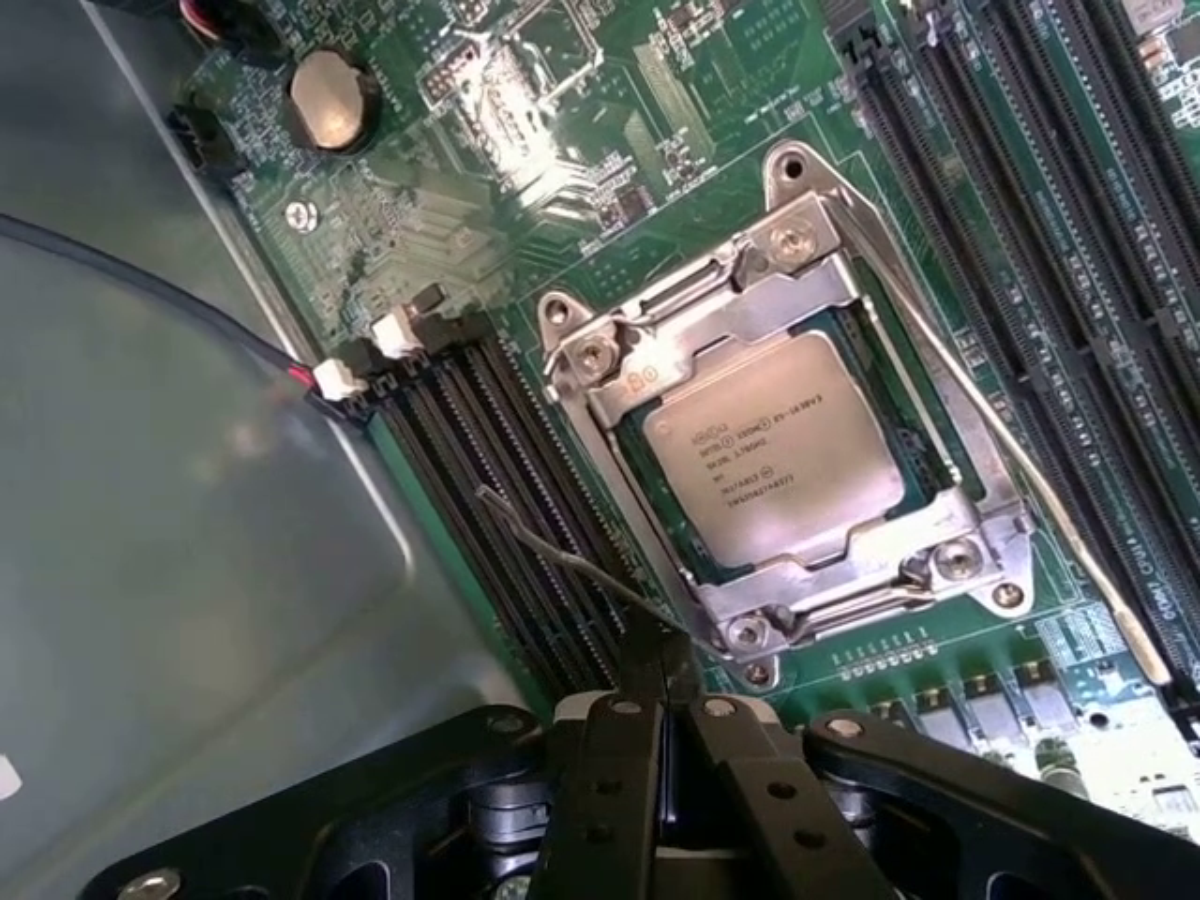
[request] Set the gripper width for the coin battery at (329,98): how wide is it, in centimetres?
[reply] 2.2 centimetres
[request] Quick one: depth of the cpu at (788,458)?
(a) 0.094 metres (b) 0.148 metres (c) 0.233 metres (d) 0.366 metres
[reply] (b)
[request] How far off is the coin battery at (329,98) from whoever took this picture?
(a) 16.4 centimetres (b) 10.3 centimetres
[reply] (a)
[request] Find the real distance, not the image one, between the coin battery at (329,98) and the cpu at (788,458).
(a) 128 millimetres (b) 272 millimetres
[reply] (a)
